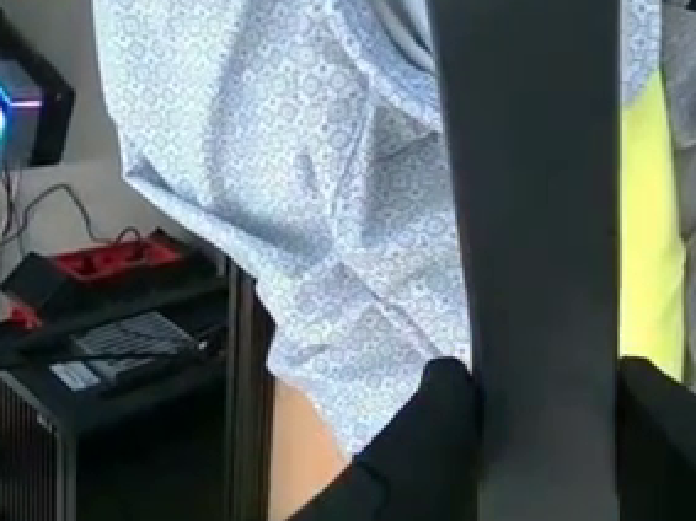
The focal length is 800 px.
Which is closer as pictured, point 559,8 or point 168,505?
point 559,8

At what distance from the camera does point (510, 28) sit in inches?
3.01

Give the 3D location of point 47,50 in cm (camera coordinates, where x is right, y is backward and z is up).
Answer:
(-75.9, -219.9, 54.3)

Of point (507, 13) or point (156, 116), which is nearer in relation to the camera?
point (507, 13)

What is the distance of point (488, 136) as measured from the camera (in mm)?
81

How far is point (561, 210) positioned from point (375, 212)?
0.660ft

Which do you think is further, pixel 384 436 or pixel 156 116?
pixel 156 116

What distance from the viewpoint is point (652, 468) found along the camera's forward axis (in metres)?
0.081

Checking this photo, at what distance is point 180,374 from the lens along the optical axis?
1.112 meters

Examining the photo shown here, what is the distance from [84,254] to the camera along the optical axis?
5.784ft

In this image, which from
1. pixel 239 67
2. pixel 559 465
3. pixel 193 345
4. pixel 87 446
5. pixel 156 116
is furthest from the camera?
pixel 193 345

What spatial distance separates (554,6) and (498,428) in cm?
4.9

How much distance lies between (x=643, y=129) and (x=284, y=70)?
0.142 m

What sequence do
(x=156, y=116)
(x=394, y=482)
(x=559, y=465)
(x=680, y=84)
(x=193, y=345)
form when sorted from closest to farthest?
1. (x=394, y=482)
2. (x=559, y=465)
3. (x=680, y=84)
4. (x=156, y=116)
5. (x=193, y=345)

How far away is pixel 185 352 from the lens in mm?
1159

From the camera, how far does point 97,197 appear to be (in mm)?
2178

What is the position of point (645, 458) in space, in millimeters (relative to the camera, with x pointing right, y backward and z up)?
(32, -83, -22)

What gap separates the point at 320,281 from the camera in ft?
1.145

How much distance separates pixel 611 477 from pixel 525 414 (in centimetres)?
1.4

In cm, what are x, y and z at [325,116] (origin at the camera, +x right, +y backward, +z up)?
(-0.7, -29.4, 5.2)

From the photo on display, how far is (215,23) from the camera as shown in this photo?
1.088 feet

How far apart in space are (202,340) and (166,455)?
172 millimetres

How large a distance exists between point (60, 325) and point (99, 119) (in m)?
1.042
